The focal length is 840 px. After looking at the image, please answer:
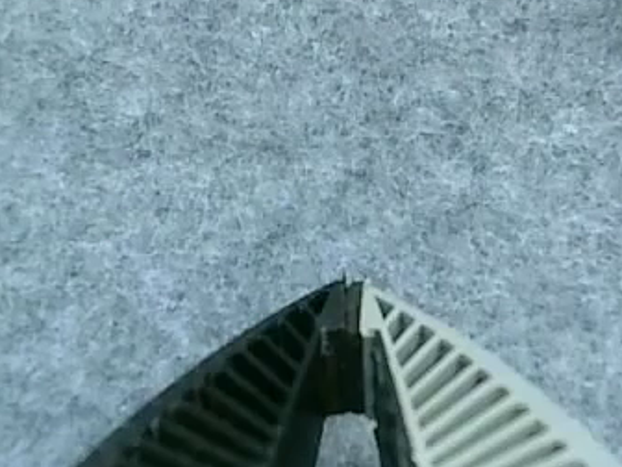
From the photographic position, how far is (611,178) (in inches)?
4.91

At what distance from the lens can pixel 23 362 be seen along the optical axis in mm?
133

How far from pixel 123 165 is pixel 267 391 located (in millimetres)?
48

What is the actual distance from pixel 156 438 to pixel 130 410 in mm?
39

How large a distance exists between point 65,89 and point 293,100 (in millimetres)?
36

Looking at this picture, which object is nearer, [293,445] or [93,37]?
[293,445]

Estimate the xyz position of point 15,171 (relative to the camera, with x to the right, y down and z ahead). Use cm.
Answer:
(-4.6, -1.0, 13.5)

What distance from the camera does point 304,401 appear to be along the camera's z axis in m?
0.104

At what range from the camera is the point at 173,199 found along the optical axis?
13.2 cm

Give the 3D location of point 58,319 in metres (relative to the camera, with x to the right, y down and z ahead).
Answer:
(-0.038, 0.013, 0.133)

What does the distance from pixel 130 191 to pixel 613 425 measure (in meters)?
0.081

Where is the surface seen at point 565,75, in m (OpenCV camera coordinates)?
(0.039, -0.024, 0.126)

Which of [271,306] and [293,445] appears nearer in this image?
[293,445]

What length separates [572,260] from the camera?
12.5 cm

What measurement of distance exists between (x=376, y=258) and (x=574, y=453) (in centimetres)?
4.9

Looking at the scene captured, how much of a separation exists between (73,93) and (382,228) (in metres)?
0.053

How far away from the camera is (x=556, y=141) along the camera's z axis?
0.412 feet

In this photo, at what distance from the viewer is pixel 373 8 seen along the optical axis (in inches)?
5.07

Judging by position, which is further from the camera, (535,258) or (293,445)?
(535,258)

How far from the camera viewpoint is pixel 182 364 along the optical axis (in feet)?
0.428

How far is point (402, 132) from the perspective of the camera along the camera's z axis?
12.8cm
